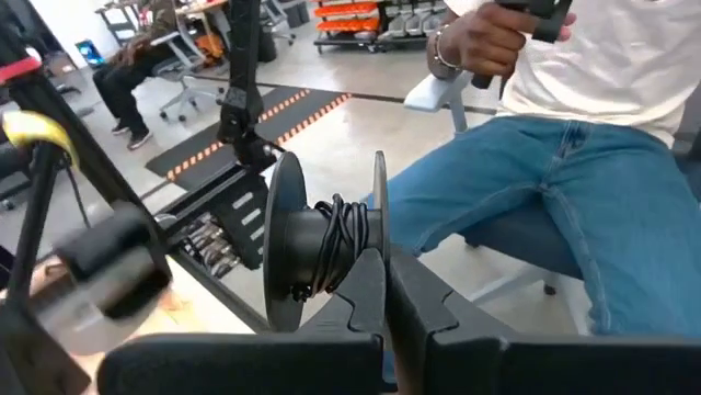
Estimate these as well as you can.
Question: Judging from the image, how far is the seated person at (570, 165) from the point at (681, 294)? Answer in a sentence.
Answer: My estimate is 296 millimeters.

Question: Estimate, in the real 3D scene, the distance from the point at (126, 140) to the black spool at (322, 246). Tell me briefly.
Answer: Estimated: 3811 millimeters.

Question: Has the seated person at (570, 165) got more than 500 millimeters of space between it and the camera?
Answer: yes

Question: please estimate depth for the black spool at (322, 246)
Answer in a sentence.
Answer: The camera is 126 millimeters from the black spool at (322, 246).

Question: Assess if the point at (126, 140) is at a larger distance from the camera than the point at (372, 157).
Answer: yes

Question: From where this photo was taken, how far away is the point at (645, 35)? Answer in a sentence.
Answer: It's 593 millimeters away.

